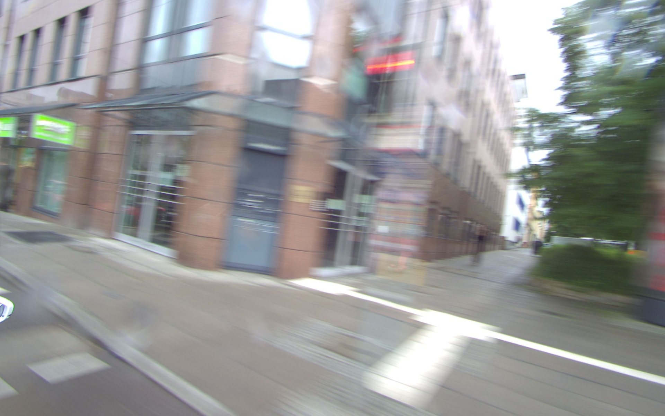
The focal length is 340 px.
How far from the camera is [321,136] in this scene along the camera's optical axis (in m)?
6.74

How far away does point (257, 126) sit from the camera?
6.62 metres

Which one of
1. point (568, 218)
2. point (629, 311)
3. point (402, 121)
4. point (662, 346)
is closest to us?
point (402, 121)

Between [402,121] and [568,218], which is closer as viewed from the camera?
[402,121]

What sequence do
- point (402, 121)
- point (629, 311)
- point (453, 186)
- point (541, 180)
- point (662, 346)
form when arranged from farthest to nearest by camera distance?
point (453, 186)
point (541, 180)
point (629, 311)
point (662, 346)
point (402, 121)

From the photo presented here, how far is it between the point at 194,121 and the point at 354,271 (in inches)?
199

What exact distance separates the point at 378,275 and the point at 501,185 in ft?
79.8

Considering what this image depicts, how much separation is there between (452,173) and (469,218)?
16.5 feet

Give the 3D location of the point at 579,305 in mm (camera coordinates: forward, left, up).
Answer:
(8677, -6246, -2161)

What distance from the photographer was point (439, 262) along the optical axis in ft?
48.7

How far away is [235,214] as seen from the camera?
6.58 metres

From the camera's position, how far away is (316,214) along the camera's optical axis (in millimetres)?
6873

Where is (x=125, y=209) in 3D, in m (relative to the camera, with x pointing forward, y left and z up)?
(8.21, 5.00, 0.18)

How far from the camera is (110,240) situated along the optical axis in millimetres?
8008

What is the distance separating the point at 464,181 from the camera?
56.9 ft

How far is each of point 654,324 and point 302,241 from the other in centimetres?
747

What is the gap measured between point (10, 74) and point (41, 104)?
3.85m

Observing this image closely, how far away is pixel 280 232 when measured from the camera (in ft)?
22.3

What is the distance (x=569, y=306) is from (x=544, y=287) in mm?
1569

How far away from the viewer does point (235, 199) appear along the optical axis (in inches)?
258

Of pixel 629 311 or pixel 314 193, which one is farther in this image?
pixel 629 311

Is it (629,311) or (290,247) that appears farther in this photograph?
(629,311)

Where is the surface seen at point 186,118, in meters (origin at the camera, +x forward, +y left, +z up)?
(6.43, 2.78, 1.78)
